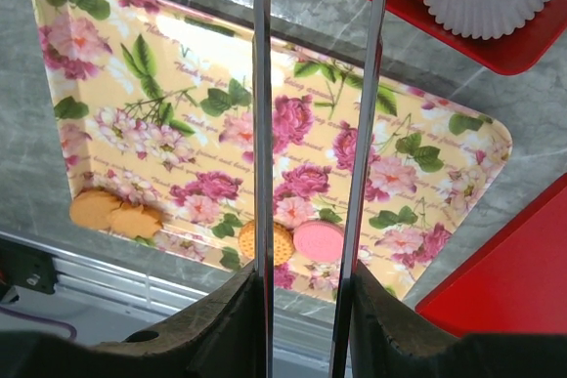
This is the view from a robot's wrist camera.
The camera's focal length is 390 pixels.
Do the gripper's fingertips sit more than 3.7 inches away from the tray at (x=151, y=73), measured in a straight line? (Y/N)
Y

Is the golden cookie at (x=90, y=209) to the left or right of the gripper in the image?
Left

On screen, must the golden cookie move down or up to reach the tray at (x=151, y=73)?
Up

